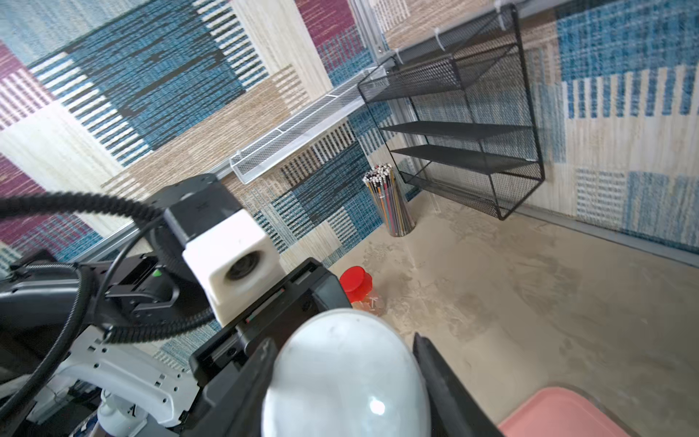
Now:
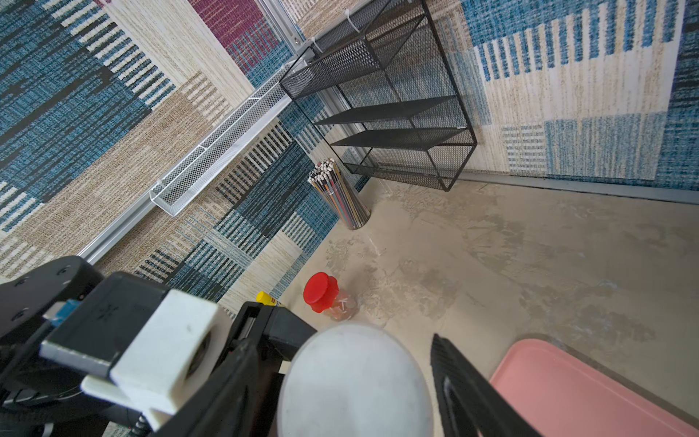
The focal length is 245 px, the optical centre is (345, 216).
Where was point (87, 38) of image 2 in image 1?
[212, 25]
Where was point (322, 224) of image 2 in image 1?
[365, 224]
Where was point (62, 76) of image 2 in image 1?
[188, 53]
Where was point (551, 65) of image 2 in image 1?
[649, 113]
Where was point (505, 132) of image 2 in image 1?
[579, 174]
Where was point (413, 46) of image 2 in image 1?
[496, 72]
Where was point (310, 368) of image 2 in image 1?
moved
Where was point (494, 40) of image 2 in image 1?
[586, 79]
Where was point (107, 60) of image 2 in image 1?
[222, 44]
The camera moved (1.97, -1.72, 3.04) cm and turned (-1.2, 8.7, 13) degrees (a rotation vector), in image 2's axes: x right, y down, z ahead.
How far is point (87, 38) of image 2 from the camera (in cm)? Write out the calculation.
Match in image 1: (212, 25)
Lens distortion: small, but non-square pixels can throw off triangulation
Depth ≈ 45.6 cm
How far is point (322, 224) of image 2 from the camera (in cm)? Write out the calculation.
Match in image 1: (365, 224)
Lens distortion: small
Without the rotation = (365, 224) rotated by (1.2, -8.7, -13) degrees = (329, 218)
Shift in x = 329 − 322 = 7 px, too small to triangulate
Depth ≈ 83.6 cm
